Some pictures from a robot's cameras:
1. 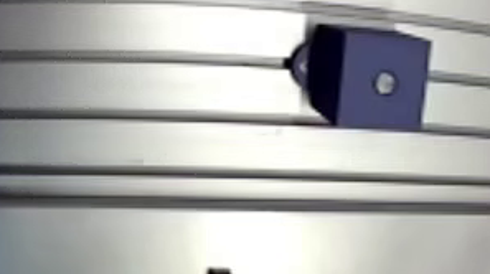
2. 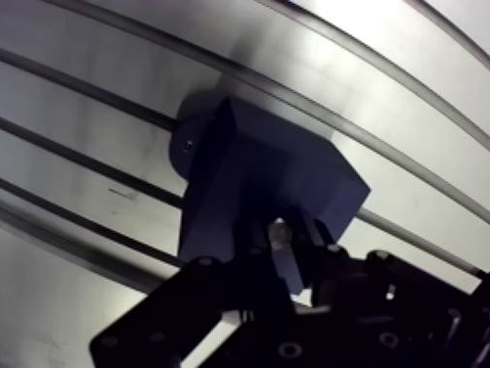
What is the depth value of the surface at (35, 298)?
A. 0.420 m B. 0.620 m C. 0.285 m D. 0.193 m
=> C
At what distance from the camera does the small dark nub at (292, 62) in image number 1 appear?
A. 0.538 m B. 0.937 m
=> A
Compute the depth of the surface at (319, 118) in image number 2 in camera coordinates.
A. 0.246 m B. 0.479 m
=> A
